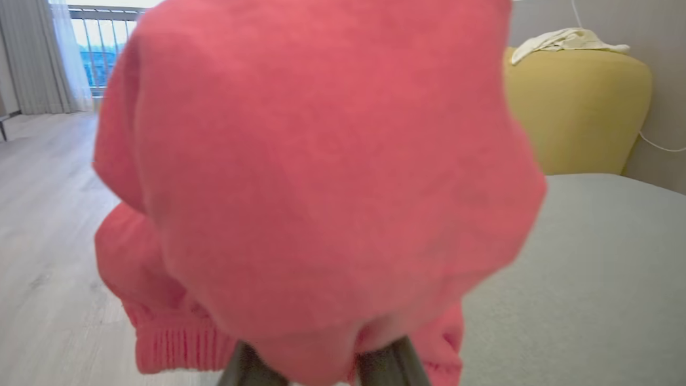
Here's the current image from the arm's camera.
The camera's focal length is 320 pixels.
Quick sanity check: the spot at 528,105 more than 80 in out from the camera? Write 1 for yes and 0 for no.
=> 0
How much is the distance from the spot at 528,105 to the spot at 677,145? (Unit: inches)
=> 16.9 in
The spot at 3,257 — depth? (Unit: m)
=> 0.906 m
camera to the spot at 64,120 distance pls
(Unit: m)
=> 2.540 m
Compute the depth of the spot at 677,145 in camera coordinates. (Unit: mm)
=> 990 mm
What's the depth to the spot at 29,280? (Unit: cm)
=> 82.9 cm
